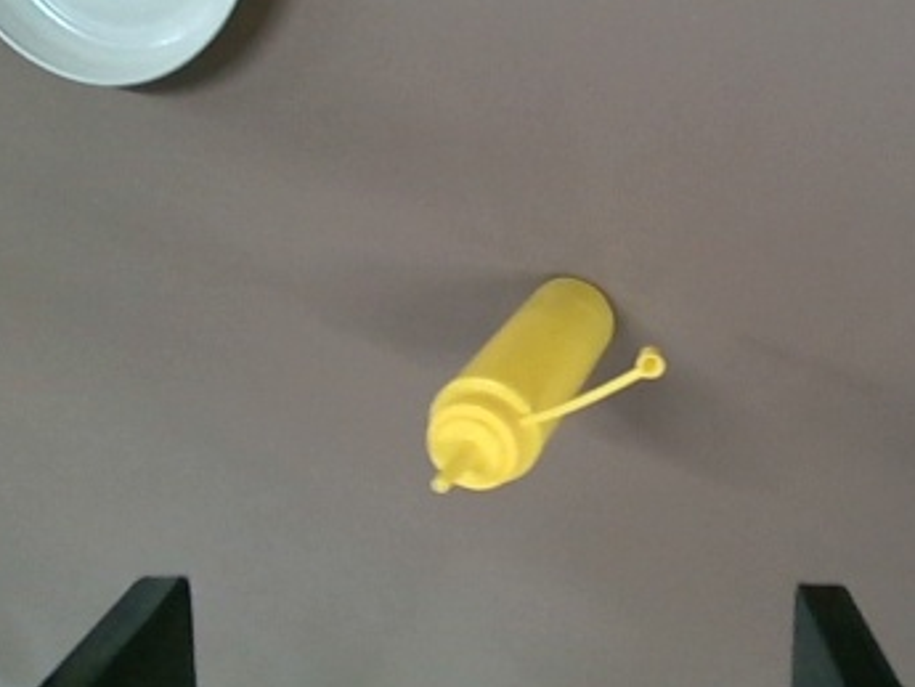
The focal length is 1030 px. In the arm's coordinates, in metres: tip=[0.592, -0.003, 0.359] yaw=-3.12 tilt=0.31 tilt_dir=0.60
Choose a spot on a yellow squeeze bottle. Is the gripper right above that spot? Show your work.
Yellow squeeze bottle: at (497, 415)
Where the gripper would land: (732, 156)
Error right in the image ≈ -0.075 m
Error up in the image ≈ -0.077 m
Image right, in the arm's axes = (cos(yaw), sin(yaw)) = (cos(-3.12), sin(-3.12)) = (-1.000, -0.022)
Image up, in the arm's axes = (-sin(yaw), cos(yaw)) = (0.022, -1.000)
Move = error right × image right + error up × image up = -0.075 × (-1.000, -0.022) + (-0.077) × (0.022, -1.000) = (0.073, 0.079) m
Target = tip + move = (0.592, -0.003) + (0.073, 0.079) = (0.665, 0.076) m
Distance to move = √(0.073² + 0.079²) = 0.108 m
Lined up (within 0.02 m)? 0.108 ≥ 0.02, so no
